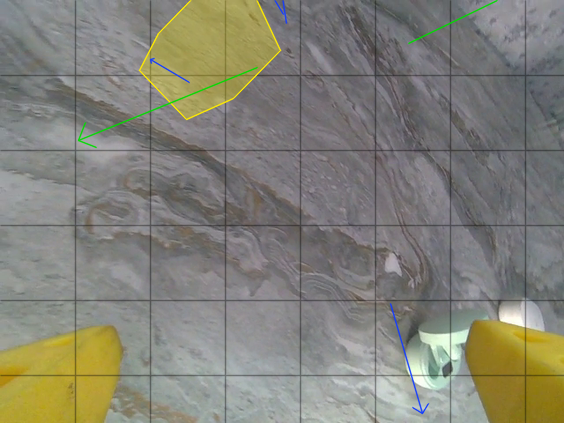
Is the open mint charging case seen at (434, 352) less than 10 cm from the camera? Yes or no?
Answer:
No
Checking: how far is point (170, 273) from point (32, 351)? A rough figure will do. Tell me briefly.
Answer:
Estimated: 10 cm.
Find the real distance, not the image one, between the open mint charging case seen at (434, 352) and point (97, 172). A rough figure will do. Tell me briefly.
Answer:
26 cm or so.
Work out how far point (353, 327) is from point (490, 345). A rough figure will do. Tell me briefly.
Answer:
approx 16 cm
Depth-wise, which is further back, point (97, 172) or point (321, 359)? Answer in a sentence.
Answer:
Point (321, 359) is farther.
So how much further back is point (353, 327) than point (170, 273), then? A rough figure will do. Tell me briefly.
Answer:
By about 7 cm.
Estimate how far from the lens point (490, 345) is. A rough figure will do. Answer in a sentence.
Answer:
It's roughly 8 cm from the lens.
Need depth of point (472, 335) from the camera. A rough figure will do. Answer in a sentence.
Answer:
It's 9 cm away.
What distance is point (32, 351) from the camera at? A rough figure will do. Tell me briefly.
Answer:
Close to 7 cm.
